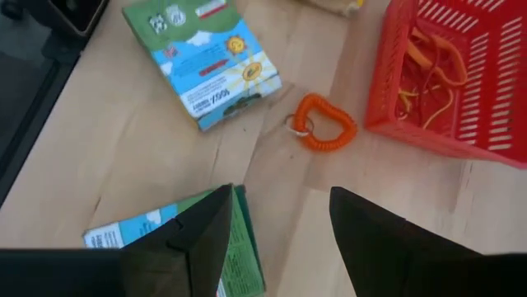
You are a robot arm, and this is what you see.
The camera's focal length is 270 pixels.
Distance of the orange coil seen at [314, 101] from the gripper fingertips?
A. 0.130 meters B. 0.861 meters C. 0.244 meters D. 0.458 meters
A
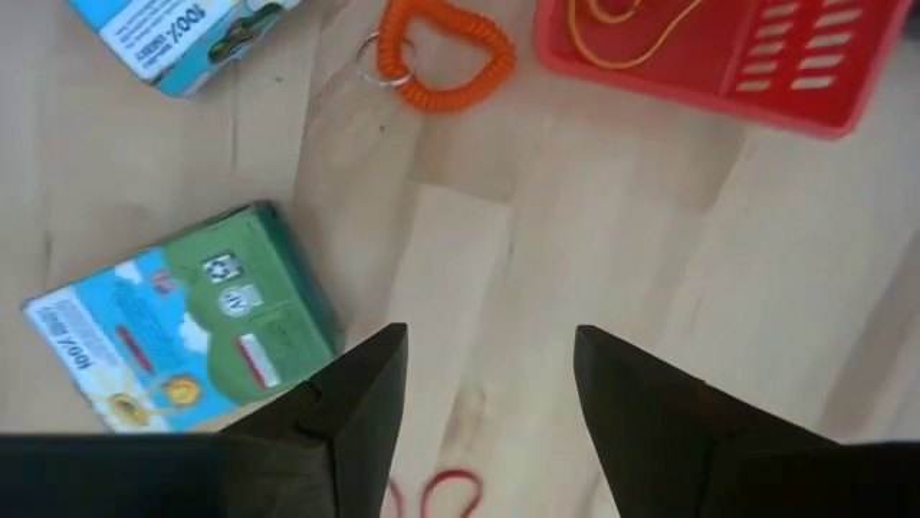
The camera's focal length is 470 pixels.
Distance of the orange coil seen at [465, 23] from the gripper fingertips?
A. 0.231 meters B. 0.074 meters C. 0.131 meters
C
